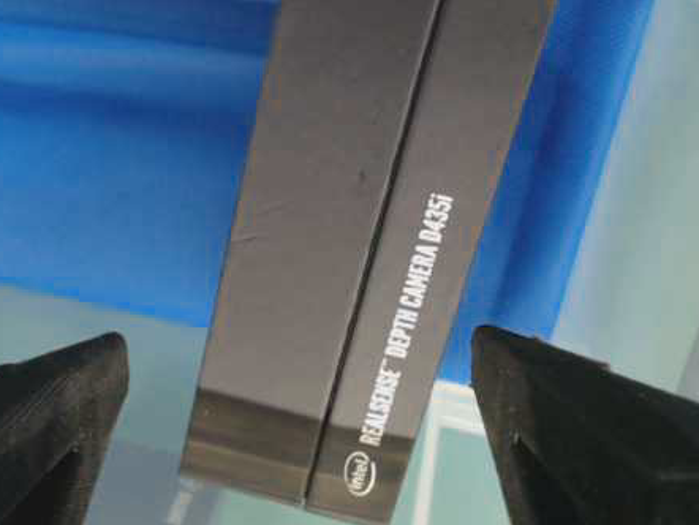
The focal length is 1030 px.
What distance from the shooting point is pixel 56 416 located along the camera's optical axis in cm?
12.8

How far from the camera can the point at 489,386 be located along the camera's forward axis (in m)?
0.15

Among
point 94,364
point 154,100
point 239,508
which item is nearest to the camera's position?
point 94,364

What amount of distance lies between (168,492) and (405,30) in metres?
0.24

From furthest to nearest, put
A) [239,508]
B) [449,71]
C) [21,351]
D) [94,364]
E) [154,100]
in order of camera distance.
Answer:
[239,508] > [21,351] > [154,100] > [449,71] > [94,364]

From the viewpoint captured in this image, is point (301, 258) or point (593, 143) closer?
point (301, 258)

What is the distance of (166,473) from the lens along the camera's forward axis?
0.39 metres

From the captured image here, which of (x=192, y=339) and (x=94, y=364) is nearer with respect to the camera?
(x=94, y=364)

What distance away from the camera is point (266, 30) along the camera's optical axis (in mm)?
293

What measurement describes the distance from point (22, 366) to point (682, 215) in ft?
0.83

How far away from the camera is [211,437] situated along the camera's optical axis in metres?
0.23

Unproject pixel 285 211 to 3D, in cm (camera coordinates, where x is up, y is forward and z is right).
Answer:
(1.1, 21.5, -1.3)

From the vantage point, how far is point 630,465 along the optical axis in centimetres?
10.1

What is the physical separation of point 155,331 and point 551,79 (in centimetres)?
15.6

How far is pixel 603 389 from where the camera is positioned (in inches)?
4.72

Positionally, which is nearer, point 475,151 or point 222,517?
point 475,151

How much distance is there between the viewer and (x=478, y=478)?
0.37 meters

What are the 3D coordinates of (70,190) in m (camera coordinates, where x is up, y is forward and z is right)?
(0.022, 0.311, -0.085)

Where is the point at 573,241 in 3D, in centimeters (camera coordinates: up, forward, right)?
(0.6, 31.2, 6.7)

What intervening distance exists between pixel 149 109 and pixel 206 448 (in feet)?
0.37

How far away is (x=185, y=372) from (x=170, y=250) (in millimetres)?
65

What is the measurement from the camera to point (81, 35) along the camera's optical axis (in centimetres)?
29.6
